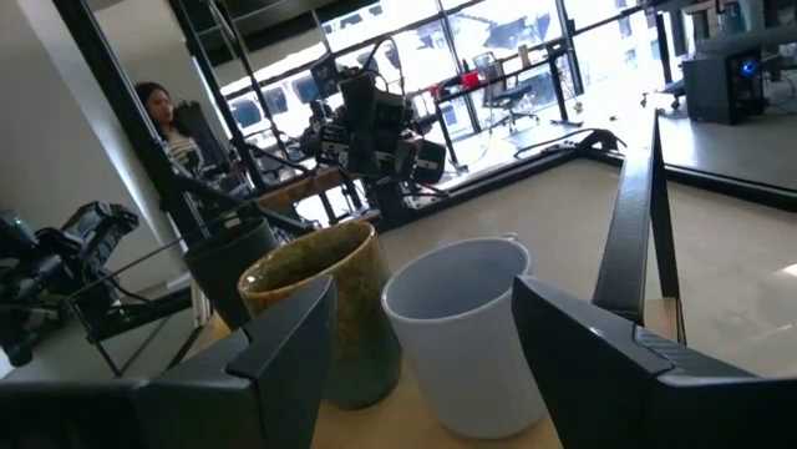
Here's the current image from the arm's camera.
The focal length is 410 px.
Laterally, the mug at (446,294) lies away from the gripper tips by 0.9 inches right.
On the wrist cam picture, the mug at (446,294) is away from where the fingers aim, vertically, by 3.3 inches down.
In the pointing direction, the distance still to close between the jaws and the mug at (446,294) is 5.7 inches.
